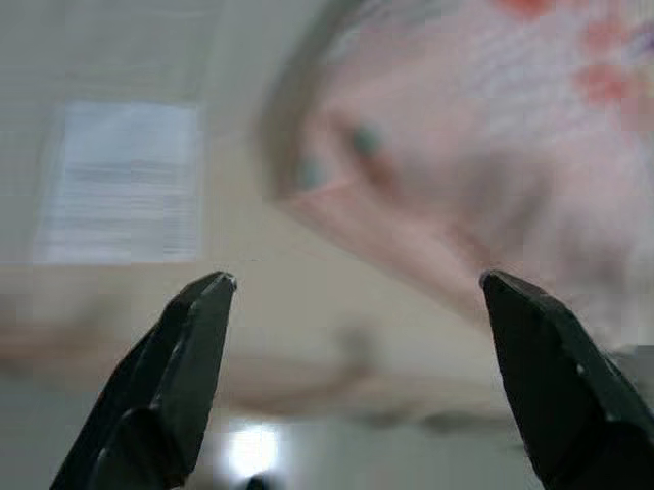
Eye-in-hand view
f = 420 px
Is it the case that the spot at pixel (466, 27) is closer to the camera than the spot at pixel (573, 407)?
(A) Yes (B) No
(B) No
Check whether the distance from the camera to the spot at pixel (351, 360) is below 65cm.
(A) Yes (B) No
(A) Yes
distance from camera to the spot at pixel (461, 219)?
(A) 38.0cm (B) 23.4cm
(A) 38.0cm
